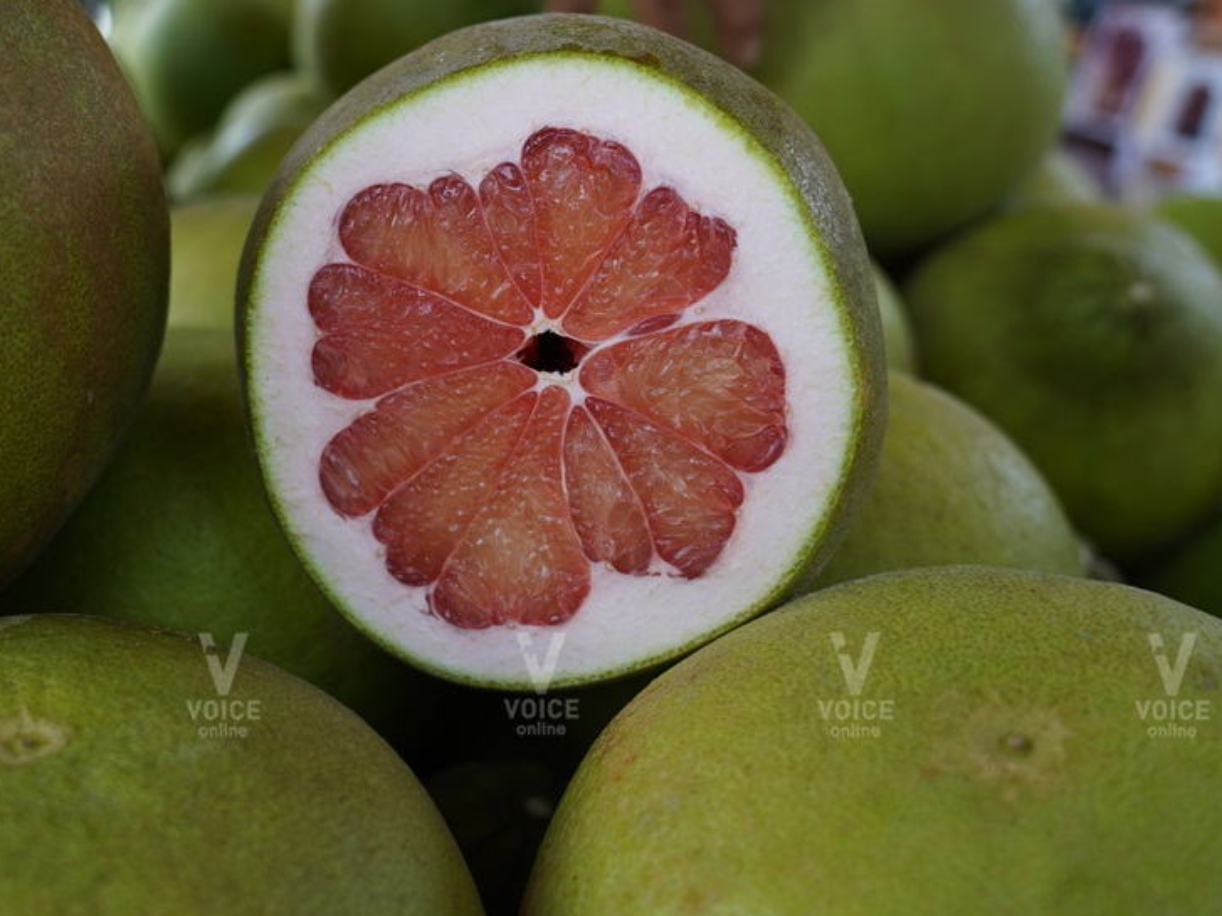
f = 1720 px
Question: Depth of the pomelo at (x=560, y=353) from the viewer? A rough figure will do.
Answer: It's 16 inches away.

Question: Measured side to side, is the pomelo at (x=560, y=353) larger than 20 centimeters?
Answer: nope

